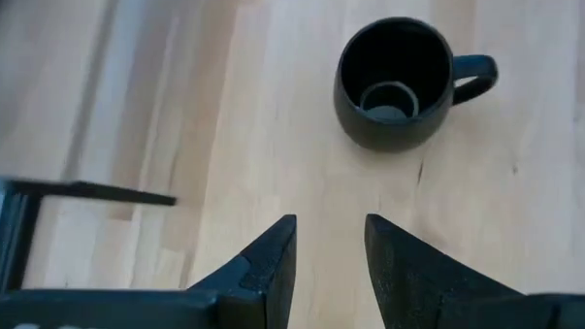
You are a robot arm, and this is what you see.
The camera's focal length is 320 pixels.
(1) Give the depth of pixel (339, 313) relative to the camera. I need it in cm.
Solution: 31.7 centimeters
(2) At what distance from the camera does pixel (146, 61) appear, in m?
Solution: 0.428 meters
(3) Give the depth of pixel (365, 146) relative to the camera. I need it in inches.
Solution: 11.4 inches
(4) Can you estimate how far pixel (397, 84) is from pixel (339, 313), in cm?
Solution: 24.1 centimeters
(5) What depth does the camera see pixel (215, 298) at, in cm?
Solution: 3.6 centimeters
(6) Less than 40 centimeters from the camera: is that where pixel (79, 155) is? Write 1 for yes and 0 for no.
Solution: 1
